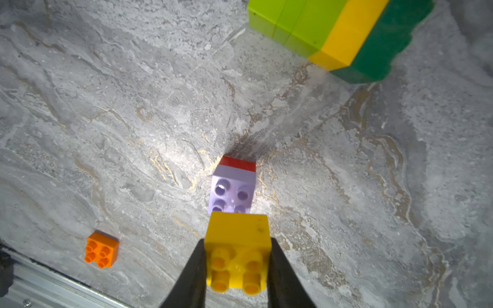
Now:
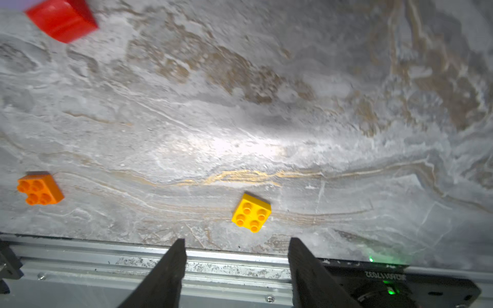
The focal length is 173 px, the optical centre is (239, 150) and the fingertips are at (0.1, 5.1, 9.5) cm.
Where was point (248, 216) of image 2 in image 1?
out of view
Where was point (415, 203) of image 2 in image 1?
out of view
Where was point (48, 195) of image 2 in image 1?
[107, 260]
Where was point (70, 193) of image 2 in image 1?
[125, 261]
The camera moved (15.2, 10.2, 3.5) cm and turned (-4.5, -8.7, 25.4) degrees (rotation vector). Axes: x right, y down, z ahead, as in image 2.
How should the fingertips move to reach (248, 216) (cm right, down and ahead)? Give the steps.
Same point in image 1: out of view, so can't triangulate
Depth by eye ≈ 17.8 cm
Right of the camera ≈ 1.0 cm
Down from the camera ≈ 6.3 cm
Offset = (right, down, depth) - fingertips = (1.0, 6.3, 17.8) - (0.1, 5.1, 9.5) = (0.9, 1.2, 8.3) cm
Between the fingers? no
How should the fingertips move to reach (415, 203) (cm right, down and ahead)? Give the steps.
Same point in image 1: out of view, so can't triangulate
Depth by eye ≈ 16.9 cm
Right of the camera ≈ 17.4 cm
Down from the camera ≈ 4.9 cm
Offset = (right, down, depth) - fingertips = (17.4, 4.9, 16.9) - (0.1, 5.1, 9.5) = (17.3, -0.2, 7.4) cm
Between the fingers? no
